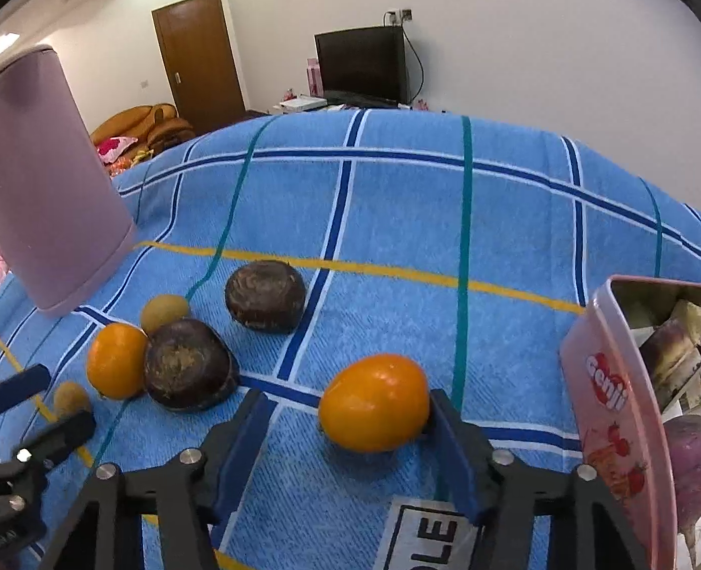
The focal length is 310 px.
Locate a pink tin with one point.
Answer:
(611, 412)

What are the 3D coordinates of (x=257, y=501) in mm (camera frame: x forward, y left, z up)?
(92, 35, -81)

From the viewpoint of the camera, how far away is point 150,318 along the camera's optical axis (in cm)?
13.8

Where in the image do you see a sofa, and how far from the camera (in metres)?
(139, 126), 2.506 metres

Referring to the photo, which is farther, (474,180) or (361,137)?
(361,137)

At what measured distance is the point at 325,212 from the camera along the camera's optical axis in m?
0.193

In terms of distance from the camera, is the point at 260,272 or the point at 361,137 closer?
the point at 260,272

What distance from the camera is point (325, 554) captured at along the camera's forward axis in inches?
3.05

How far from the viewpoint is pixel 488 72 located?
3.298 ft

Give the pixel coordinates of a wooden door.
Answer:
(200, 55)

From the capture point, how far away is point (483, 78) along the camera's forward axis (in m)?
1.043

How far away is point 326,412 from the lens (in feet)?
0.331

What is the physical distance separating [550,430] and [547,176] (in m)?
0.155

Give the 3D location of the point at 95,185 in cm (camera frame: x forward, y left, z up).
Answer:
(18.5, 21.4, 9.2)

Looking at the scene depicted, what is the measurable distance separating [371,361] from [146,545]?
0.130 metres

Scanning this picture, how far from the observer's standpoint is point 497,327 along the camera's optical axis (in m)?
0.140

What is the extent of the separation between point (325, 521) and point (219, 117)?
453.4cm

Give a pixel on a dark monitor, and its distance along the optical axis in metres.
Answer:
[360,63], 1.425 metres

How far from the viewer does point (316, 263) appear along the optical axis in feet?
0.594

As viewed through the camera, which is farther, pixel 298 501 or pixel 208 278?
pixel 208 278

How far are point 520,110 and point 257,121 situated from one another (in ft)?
4.071

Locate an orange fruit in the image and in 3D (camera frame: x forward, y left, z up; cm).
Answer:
(374, 401), at (9.5, -0.8, -3.8)
